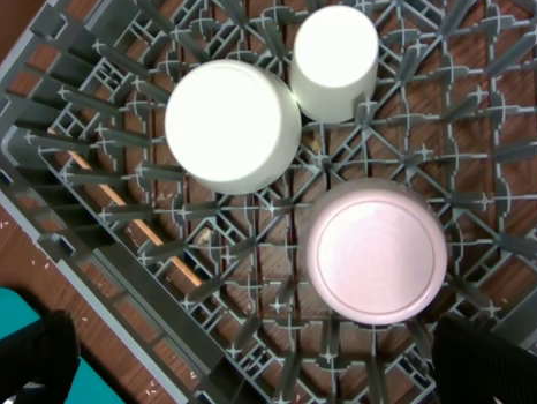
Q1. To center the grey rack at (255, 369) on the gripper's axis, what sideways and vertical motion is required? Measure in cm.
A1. right 0.1, down 24.7

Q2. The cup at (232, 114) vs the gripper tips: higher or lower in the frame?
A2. higher

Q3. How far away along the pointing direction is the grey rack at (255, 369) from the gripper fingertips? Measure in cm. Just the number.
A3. 19.7

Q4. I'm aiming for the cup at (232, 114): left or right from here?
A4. left

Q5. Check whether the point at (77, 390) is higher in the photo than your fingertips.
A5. no

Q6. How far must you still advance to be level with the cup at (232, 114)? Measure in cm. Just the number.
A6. 22.3

